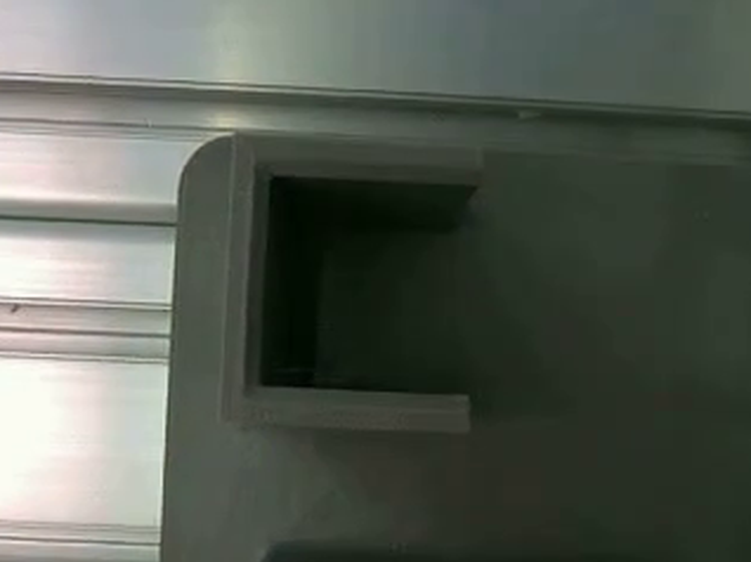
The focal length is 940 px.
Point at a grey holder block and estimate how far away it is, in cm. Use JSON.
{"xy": [312, 199], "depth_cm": 13.9}
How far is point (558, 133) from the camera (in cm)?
16.9
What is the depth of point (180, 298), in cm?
16.1
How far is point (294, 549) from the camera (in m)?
0.160
